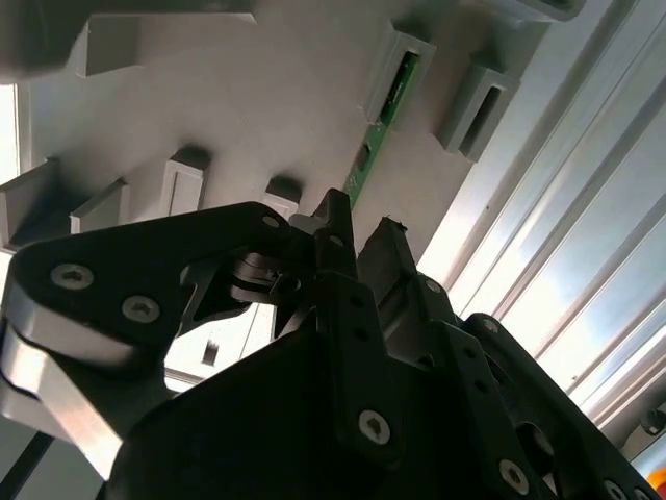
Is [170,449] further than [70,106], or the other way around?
[70,106]

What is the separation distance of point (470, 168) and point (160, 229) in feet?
0.506

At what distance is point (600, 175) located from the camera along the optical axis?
20.4 cm

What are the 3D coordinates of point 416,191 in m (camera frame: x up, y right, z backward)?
(0.028, 0.042, -0.206)

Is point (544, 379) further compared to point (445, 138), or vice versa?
point (445, 138)

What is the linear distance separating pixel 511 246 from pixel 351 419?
0.192m

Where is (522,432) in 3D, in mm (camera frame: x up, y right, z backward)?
(-43, 44, -94)

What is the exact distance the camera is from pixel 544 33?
0.170m

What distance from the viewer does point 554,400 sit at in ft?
0.322

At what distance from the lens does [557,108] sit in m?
0.189

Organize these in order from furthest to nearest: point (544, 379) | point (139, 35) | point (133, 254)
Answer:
point (139, 35)
point (544, 379)
point (133, 254)

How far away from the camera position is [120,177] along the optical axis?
0.208 metres

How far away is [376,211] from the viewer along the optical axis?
212 mm

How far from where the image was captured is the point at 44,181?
0.654 feet

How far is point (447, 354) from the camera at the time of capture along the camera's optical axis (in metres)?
0.090

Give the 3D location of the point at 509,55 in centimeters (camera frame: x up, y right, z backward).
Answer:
(8.1, 7.5, -17.3)

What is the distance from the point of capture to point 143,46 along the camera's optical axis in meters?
0.176

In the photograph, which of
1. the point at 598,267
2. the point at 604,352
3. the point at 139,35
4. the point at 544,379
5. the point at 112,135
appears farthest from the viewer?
the point at 604,352

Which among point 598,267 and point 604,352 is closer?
point 598,267

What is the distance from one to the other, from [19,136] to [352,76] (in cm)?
17.1

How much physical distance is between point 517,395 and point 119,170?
200 mm

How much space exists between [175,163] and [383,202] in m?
0.102
